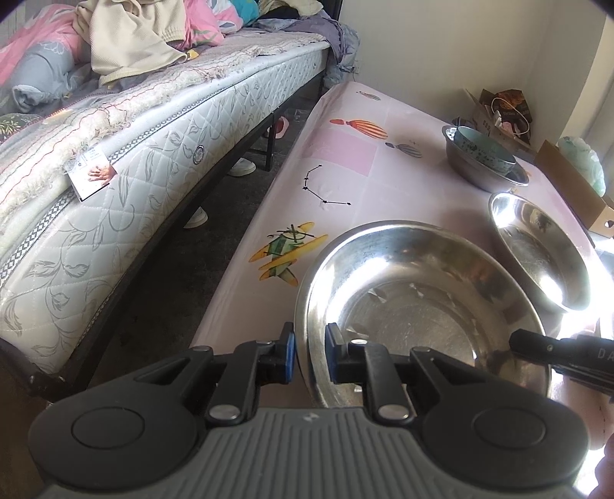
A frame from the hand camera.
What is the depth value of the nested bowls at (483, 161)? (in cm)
34.7 centimetres
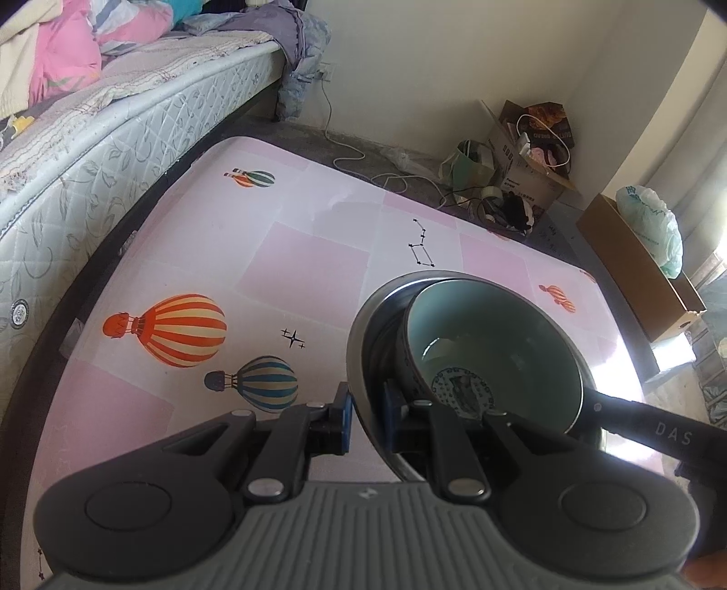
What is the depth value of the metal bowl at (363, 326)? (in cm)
16.5 centimetres
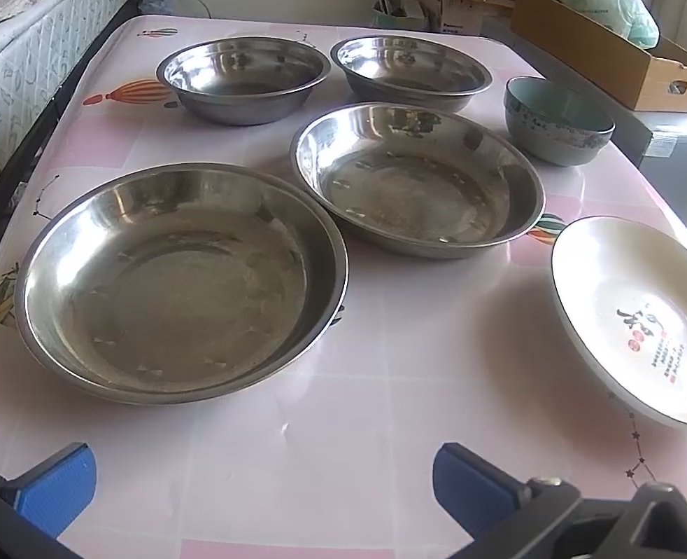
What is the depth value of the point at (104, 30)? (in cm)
127.2 centimetres
